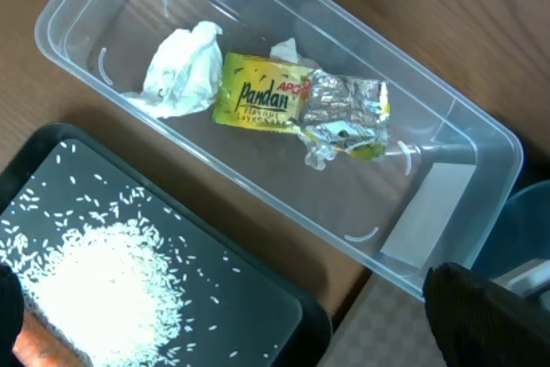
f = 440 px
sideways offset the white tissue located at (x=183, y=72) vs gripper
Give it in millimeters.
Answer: left: 28
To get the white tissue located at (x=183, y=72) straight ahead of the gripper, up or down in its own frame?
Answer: down
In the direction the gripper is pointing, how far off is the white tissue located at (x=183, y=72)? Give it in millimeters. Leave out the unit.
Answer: 242
